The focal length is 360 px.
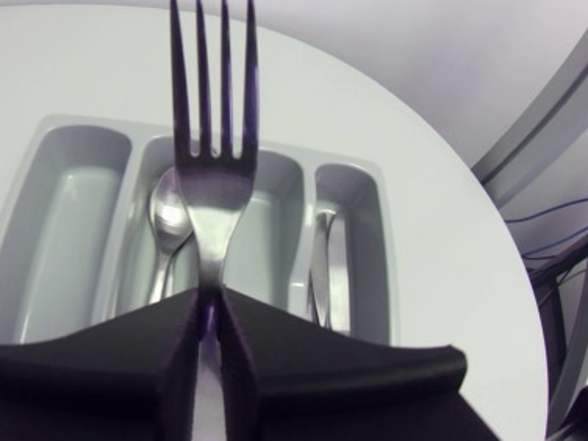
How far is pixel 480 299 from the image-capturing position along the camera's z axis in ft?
1.121

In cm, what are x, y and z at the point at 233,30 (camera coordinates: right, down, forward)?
(-7.2, -25.9, 43.1)

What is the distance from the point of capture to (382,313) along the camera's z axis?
24.7 centimetres

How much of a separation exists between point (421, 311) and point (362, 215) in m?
0.111

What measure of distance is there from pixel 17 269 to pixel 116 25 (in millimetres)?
353

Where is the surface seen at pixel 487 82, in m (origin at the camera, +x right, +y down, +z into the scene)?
(0.376, -0.243, 0.560)

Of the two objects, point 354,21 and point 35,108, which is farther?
point 354,21

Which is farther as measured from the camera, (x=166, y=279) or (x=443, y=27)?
(x=443, y=27)

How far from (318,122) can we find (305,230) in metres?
0.174

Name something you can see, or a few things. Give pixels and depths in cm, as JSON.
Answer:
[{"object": "knife", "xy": [322, 260], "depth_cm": 29.8}, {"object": "spoon", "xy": [169, 221], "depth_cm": 25.8}, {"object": "organizer", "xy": [80, 213], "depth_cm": 25.4}, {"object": "fork", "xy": [216, 186], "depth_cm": 10.6}]

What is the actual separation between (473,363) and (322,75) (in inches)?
14.78

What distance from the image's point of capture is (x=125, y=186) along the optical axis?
21.9 centimetres

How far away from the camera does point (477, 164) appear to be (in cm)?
46.3

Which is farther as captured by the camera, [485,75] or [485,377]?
[485,75]

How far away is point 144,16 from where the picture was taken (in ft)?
1.318

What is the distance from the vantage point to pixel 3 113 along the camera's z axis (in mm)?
270

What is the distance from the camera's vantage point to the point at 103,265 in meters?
0.194

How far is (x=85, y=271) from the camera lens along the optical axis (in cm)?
23.5
